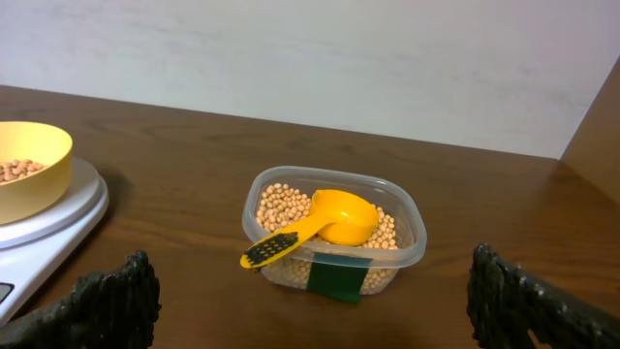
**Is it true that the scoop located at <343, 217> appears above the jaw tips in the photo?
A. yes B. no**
A

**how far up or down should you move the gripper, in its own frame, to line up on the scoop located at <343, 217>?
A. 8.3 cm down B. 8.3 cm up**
A

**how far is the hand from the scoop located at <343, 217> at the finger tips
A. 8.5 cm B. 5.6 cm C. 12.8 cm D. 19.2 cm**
D

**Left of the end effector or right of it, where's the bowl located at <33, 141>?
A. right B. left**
B

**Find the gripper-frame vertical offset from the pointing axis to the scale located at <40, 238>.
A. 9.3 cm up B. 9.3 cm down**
B

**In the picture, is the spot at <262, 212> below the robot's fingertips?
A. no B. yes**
A

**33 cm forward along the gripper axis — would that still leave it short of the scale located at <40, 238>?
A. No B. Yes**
A

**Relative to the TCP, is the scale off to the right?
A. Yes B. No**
B

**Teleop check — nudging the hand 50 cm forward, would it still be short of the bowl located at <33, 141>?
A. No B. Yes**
A

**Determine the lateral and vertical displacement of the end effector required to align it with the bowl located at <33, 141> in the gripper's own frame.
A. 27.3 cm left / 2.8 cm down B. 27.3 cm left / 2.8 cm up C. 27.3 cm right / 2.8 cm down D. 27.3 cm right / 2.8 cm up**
A

